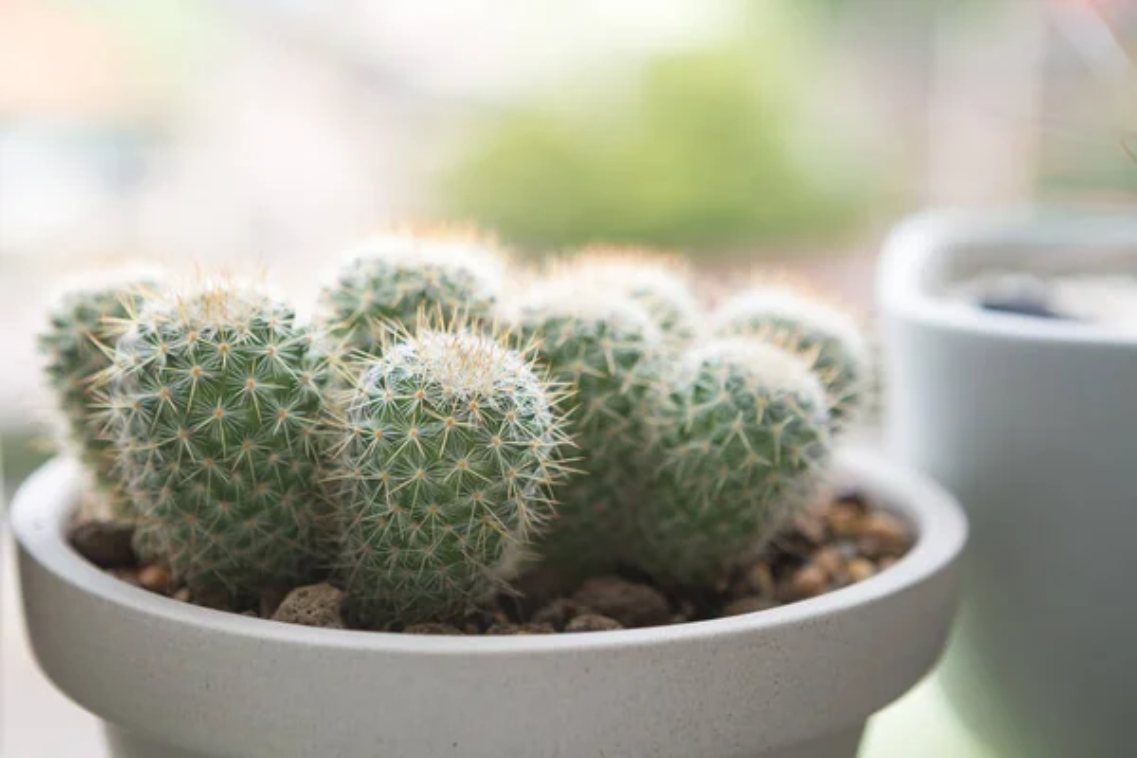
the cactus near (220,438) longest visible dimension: 4.4 cm
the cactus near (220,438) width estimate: 2.8 cm
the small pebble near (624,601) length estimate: 1.4 cm
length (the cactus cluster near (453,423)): 11.4 cm
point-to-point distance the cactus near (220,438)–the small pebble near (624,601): 6.6 cm
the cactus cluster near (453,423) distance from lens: 25.2 cm
